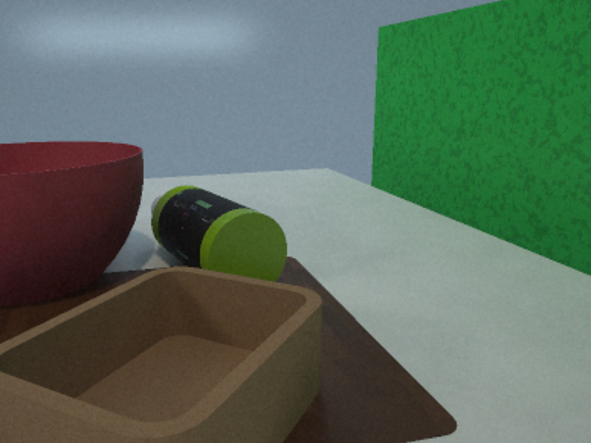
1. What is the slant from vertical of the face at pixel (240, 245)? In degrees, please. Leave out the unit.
0
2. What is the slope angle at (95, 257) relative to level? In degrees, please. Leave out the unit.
59
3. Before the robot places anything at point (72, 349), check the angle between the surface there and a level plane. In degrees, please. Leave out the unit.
90
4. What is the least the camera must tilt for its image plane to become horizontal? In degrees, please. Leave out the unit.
75
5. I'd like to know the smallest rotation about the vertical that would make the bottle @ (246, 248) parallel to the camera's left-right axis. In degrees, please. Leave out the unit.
57
